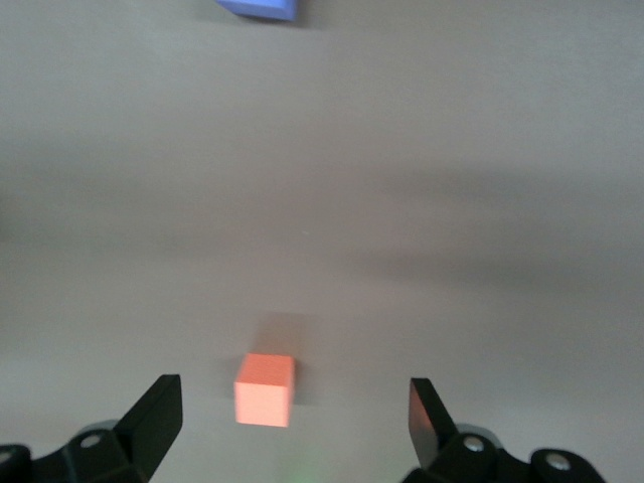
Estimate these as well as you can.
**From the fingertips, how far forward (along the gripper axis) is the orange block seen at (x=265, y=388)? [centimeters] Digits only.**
28.7

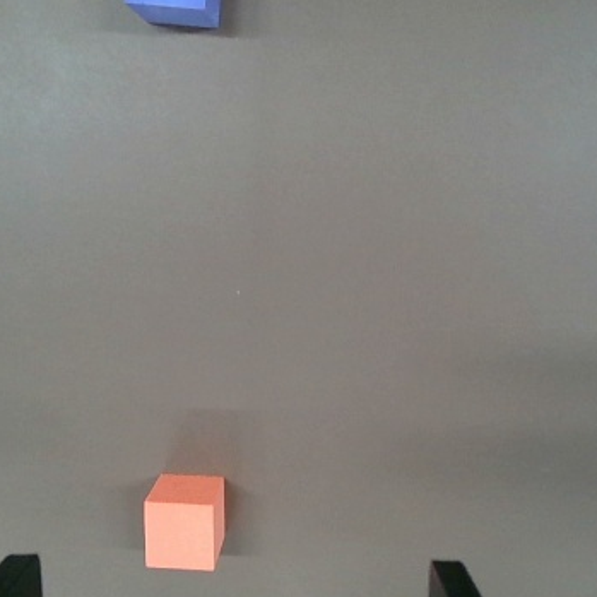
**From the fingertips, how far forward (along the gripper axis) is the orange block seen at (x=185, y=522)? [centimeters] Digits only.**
39.2

